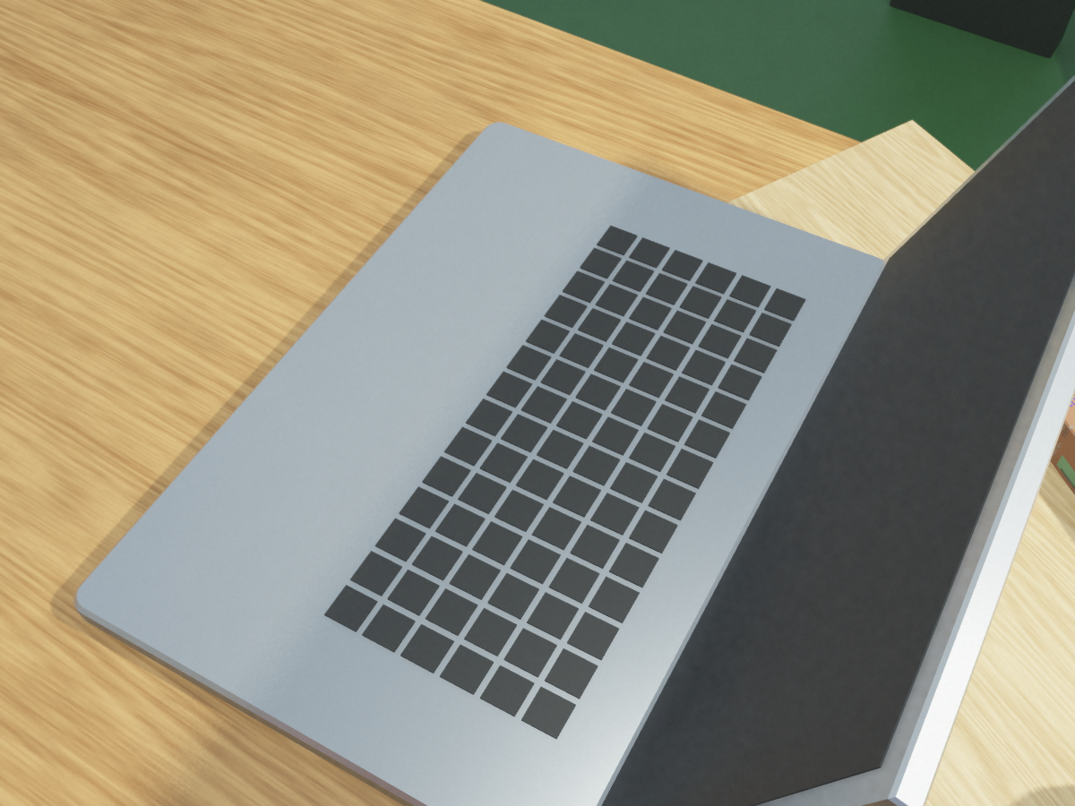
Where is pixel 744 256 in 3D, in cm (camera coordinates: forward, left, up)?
(62.1, -10.9, 7.7)

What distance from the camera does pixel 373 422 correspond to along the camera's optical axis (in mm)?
559

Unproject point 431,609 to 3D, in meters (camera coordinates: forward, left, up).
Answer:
(0.498, 0.045, -0.087)

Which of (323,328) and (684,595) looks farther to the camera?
(323,328)

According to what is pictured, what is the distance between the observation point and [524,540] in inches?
20.42

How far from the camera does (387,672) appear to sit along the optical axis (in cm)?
48.2

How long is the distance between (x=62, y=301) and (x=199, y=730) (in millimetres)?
262

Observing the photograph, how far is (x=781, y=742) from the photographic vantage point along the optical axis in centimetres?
31.6

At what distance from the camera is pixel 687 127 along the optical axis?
705 millimetres

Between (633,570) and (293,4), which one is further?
(293,4)

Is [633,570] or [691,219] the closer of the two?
[633,570]

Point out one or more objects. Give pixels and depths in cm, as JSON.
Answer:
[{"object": "laptop", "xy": [627, 491], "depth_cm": 53.2}]

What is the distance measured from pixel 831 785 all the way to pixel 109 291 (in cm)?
48.7

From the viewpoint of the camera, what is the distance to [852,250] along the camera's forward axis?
2.043 ft

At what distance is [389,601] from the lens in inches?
19.75

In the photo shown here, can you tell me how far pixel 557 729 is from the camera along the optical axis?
0.466m

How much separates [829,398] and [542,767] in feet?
0.667
